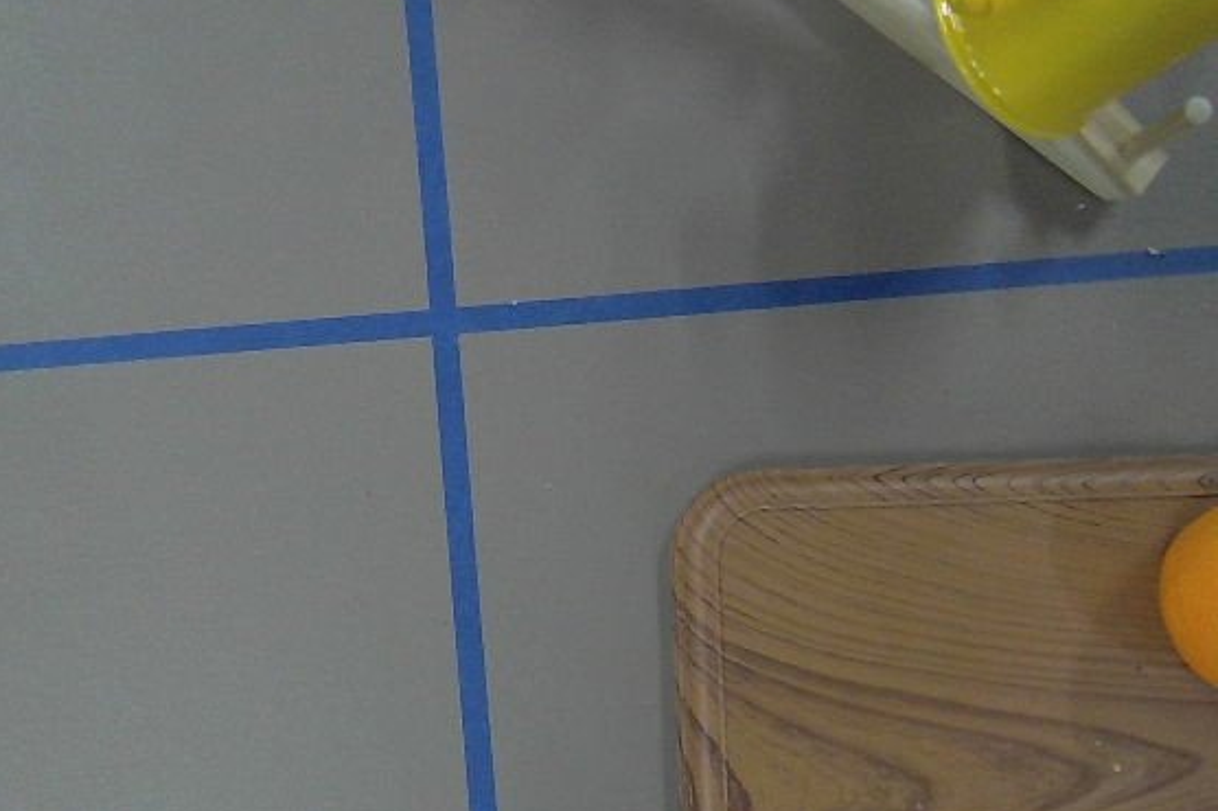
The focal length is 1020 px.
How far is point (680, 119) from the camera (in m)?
0.38
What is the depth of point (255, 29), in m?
0.39
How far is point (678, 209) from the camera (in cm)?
38.3
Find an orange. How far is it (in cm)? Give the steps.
Pixel: (1190, 560)
Endpoints: (1188, 524), (1188, 665)
Size in pixels = 665 − 524 = 141 px
Real size ≈ 4.8 cm
Distance = focal length × real size ÷ size in pixels = 1020 × 4.8 ÷ 141 = 34.7 cm
